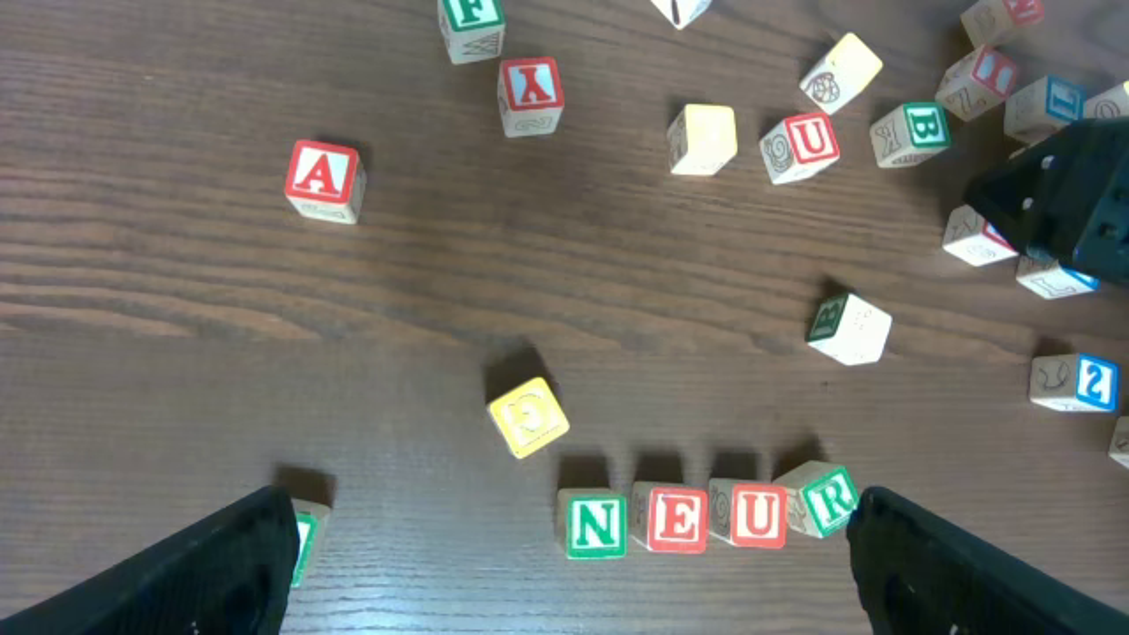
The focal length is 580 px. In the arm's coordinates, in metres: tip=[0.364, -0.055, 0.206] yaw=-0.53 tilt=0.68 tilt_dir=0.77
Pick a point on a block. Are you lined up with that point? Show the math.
Block: at (526, 413)
Going straight down, the gripper lands at: (479, 459)
Offset right in the picture ≈ 0.019 m
Offset up in the picture ≈ 0.024 m
Picture right, in the arm's axes = (cos(yaw), sin(yaw)) = (cos(-0.53), sin(-0.53)) = (0.863, -0.506)
Picture up, in the arm's axes = (-sin(yaw), cos(yaw)) = (0.506, 0.863)
Move = offset right * picture right + offset up * picture up = 0.019 * (0.863, -0.506) + 0.024 * (0.506, 0.863) = (0.029, 0.011) m
Target = tip + move = (0.364, -0.055) + (0.029, 0.011) = (0.393, -0.044) m
Length of the move = sqrt(0.029^2 + 0.011^2) = 0.031 m
Lined up (within 0.02 m)? 0.031 >= 0.02, so no
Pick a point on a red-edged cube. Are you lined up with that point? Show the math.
Red-edged cube: at (667, 522)
Going straight down, the gripper lands at: (479, 459)
Offset right in the picture ≈ 0.091 m
Offset up in the picture ≈ -0.029 m
Picture right, in the arm's axes = (cos(yaw), sin(yaw)) = (cos(-0.53), sin(-0.53)) = (0.863, -0.506)
Picture up, in the arm's axes = (-sin(yaw), cos(yaw)) = (0.506, 0.863)
Move = offset right * picture right + offset up * picture up = 0.091 * (0.863, -0.506) + (-0.029) * (0.506, 0.863) = (0.064, -0.071) m
Target = tip + move = (0.364, -0.055) + (0.064, -0.071) = (0.428, -0.126) m
Length of the move = sqrt(0.064^2 + (-0.071)^2) = 0.096 m
Lined up (within 0.02 m)? 0.096 >= 0.02, so no
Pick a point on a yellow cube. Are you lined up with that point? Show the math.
Yellow cube: at (702, 129)
Going straight down, the gripper lands at: (479, 459)
Offset right in the picture ≈ 0.114 m
Offset up in the picture ≈ 0.183 m
Picture right, in the arm's axes = (cos(yaw), sin(yaw)) = (cos(-0.53), sin(-0.53)) = (0.863, -0.506)
Picture up, in the arm's axes = (-sin(yaw), cos(yaw)) = (0.506, 0.863)
Move = offset right * picture right + offset up * picture up = 0.114 * (0.863, -0.506) + 0.183 * (0.506, 0.863) = (0.191, 0.100) m
Target = tip + move = (0.364, -0.055) + (0.191, 0.100) = (0.555, 0.045) m
Length of the move = sqrt(0.191^2 + 0.100^2) = 0.216 m
Lined up (within 0.02 m)? 0.216 >= 0.02, so no
